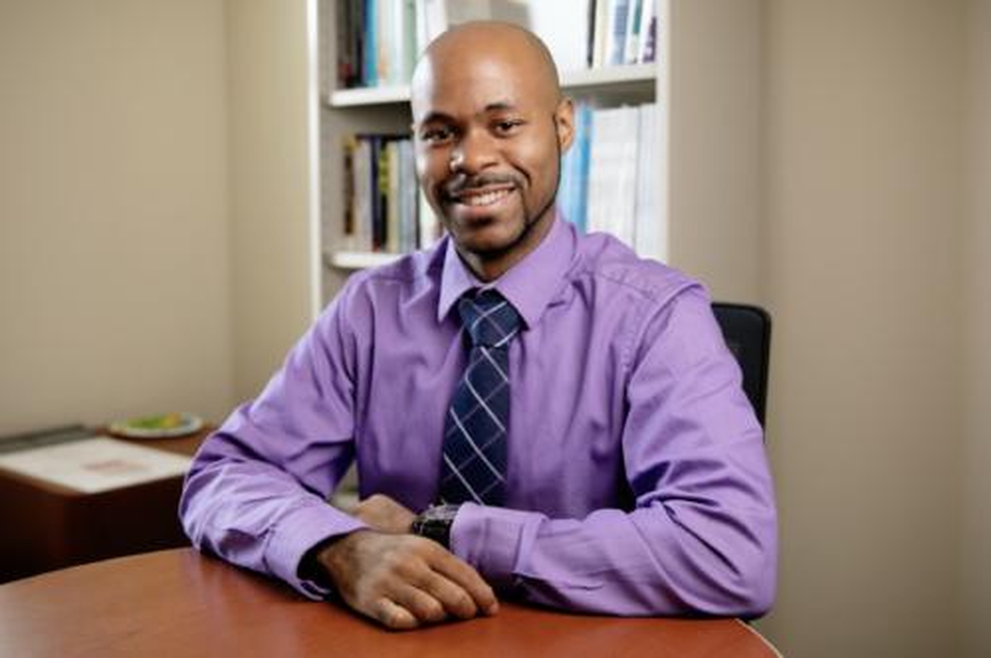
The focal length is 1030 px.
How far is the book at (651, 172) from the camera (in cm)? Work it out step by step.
Opposite edges: (651, 103), (651, 258)
Physical size: about 28.8 cm
Size in pixels = 258 - 103 = 155 px
Distance from the camera = focal length * physical size / size in pixels = 1030 * 28.8 / 155 = 191.4 cm
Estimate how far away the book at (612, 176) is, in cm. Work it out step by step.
Opposite edges: (626, 106), (620, 240)
Physical size: about 25.5 cm
Size in pixels = sqrt((626 - 620)^2 + (240 - 106)^2) = 134 px
Distance from the camera = focal length * physical size / size in pixels = 1030 * 25.5 / 134 = 196.0 cm
